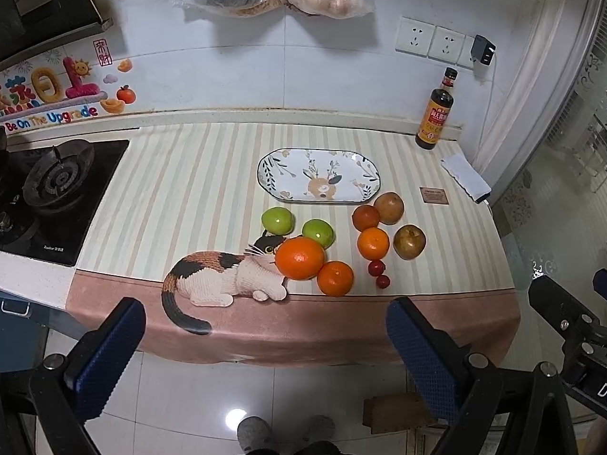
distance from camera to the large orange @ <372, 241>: 50.9 cm
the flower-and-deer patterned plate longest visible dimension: 27.7 cm
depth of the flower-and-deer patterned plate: 65.3 cm
